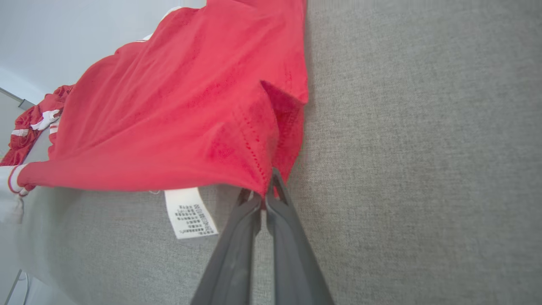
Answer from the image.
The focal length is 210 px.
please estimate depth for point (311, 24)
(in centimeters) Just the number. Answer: 18.4
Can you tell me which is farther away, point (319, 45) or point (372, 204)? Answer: point (319, 45)
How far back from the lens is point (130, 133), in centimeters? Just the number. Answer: 21.4
